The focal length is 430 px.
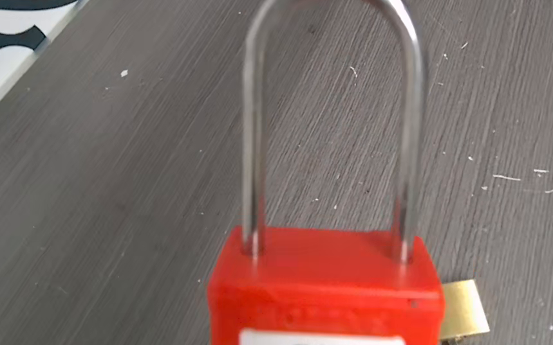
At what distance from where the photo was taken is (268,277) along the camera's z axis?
75mm

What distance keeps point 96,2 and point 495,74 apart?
40.3 cm

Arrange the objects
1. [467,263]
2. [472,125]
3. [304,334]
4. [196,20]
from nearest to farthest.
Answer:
[304,334] → [467,263] → [472,125] → [196,20]

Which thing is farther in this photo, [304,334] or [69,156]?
[69,156]

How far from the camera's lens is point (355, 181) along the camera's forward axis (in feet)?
0.98

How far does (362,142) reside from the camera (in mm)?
312

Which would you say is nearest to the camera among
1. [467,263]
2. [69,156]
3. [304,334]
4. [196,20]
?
[304,334]

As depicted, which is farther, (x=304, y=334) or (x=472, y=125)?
(x=472, y=125)

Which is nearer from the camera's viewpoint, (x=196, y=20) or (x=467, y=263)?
(x=467, y=263)

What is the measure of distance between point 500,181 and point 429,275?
234mm

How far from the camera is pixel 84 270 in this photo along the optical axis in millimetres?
326

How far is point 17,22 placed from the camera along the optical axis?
46.6 centimetres

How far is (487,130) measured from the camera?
291mm

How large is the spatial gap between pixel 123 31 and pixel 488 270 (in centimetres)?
38.2

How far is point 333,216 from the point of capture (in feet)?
0.96

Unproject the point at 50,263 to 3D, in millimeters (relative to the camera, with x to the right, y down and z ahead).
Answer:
(-161, 59, 336)

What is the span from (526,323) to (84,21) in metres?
0.46

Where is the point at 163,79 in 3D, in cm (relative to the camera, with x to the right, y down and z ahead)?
(-9.9, -8.1, 39.3)

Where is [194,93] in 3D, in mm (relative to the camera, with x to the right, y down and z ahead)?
(-69, -66, 377)

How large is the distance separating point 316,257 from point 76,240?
303mm

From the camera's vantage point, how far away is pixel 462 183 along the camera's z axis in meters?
0.28

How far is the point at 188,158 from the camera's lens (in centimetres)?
34.7

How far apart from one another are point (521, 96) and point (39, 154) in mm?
391
